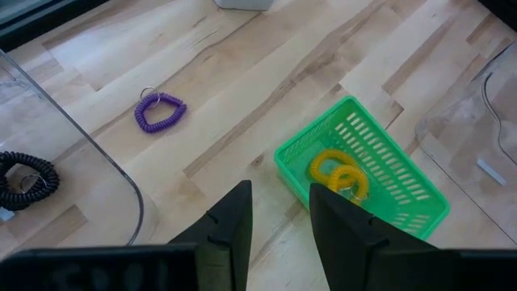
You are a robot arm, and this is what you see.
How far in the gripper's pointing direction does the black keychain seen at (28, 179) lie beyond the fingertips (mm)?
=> 126 mm.
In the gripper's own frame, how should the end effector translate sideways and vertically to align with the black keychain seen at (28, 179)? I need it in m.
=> Left by 0.234 m, down by 0.058 m.
